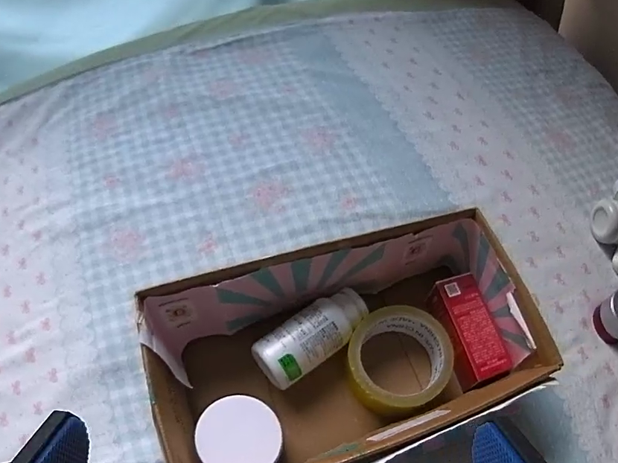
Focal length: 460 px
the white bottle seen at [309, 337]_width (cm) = 4.6
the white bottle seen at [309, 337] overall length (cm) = 11.0
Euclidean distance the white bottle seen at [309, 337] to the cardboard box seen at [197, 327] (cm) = 10.4
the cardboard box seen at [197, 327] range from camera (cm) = 41.5
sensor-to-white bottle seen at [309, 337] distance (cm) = 39.1
